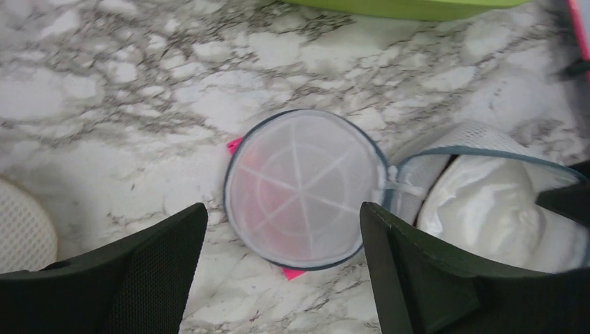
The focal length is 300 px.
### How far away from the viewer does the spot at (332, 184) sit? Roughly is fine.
11 inches

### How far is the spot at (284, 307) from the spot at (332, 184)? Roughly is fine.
6 inches

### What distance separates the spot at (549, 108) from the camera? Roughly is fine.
15 inches

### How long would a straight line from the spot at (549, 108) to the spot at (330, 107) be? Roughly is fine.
12 inches

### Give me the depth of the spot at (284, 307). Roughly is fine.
13 inches

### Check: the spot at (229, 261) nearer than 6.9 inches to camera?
no

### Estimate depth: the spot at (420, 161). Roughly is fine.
11 inches

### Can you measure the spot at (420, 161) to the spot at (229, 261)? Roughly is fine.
9 inches

